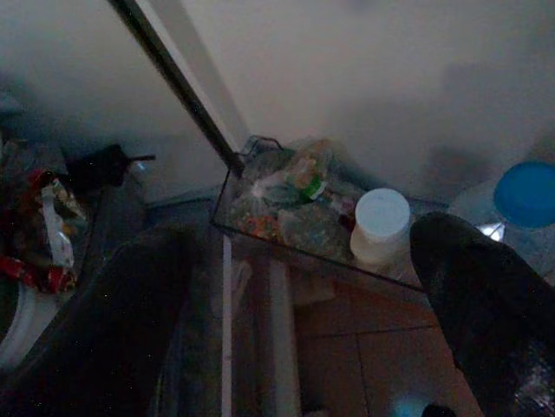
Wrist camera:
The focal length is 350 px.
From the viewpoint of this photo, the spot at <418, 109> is 29.9cm away.
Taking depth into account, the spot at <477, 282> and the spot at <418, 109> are 26.3cm apart.
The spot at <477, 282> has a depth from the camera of 6.9cm.
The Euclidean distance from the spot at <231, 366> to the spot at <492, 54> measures 37.1cm.
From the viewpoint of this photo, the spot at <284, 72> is 29.9cm away.
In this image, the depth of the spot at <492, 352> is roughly 6.5cm.
